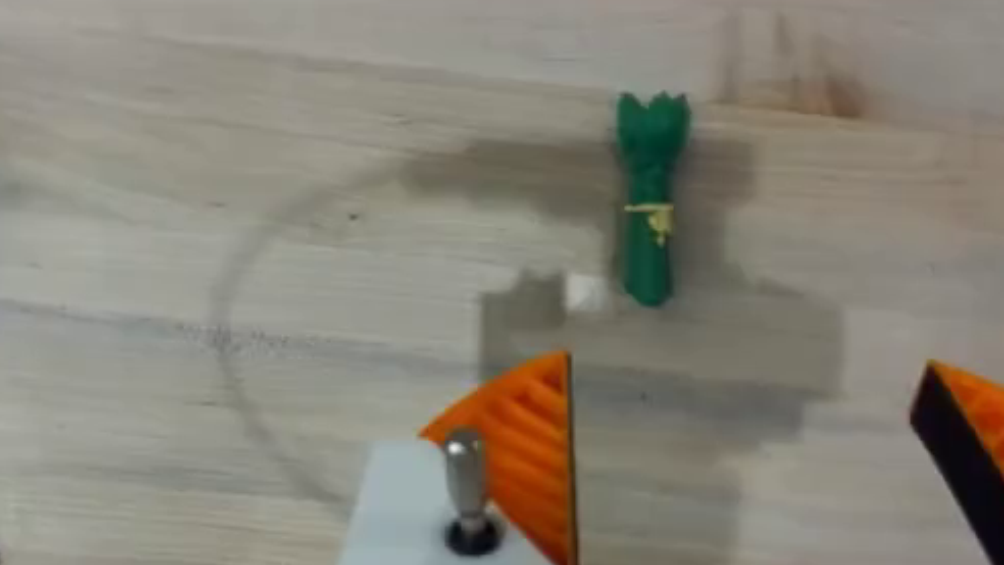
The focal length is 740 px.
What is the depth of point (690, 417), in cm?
39.6
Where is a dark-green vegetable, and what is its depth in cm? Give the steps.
Location: (647, 196)
Opposite edges: (653, 96), (653, 306)
Size in pixels = 306 − 96 = 210 px
Actual size ≈ 10.0 cm
Depth = focal length × actual size / size in pixels = 740 × 10.0 / 210 = 35.2 cm
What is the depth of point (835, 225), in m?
0.379
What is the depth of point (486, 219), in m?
0.378
